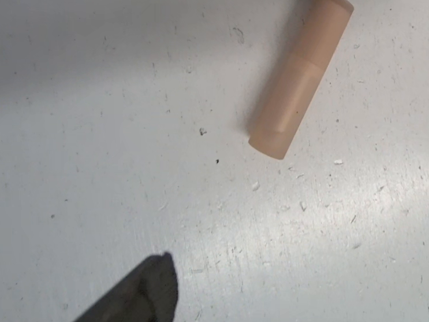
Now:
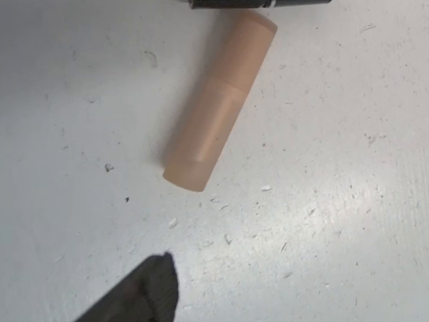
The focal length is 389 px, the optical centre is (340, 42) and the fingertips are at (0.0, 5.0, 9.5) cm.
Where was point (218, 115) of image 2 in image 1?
[298, 89]
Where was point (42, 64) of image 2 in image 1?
[150, 37]
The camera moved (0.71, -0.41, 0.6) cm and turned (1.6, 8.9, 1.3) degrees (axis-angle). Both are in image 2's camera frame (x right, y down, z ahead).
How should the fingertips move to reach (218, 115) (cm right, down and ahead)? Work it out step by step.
Match in image 1: (298, 89)
Lens distortion: small
With the camera's turn undone = (298, 89) rotated by (-1.6, -8.9, -1.3) degrees = (236, 103)
Parallax in x = 236 - 218 = 18 px
Pixels from centre = 236 - 340 = -104 px
Depth = (focal length · move right - pixels from centre · move ahead) / parallax = (389 · 0.71 - (-104) · 0.6) / 18 = (276.19 - (-62.4)) / 18 = 338.59 / 18 = 18.8 cm
Right of the camera ≈ -5.9 cm
Down from the camera ≈ 3.3 cm
Offset = (right, down, depth) - fingertips = (-5.9, 3.3, 18.8) - (0.0, 5.0, 9.5) = (-5.9, -1.7, 9.3) cm
Would the fingertips close on that exact spot? no
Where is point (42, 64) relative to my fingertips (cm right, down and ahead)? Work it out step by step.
Match in image 1: (150, 37)
Lens distortion: small
With the camera's turn undone = (150, 37) rotated by (-1.6, -8.9, -1.3) degrees = (68, 53)
Parallax in x = 68 - 42 = 26 px
Pixels from centre = 68 - 340 = -272 px
Depth = (focal length · move right - pixels from centre · move ahead) / parallax = (389 · 0.71 - (-272) · 0.6) / 26 = (276.19 - (-163.2)) / 26 = 439.39 / 26 = 16.9 cm
Right of the camera ≈ -13.1 cm
Down from the camera ≈ 0.9 cm
Offset = (right, down, depth) - fingertips = (-13.1, 0.9, 16.9) - (0.0, 5.0, 9.5) = (-13.1, -4.1, 7.4) cm
Would the fingertips close on that exact spot? no
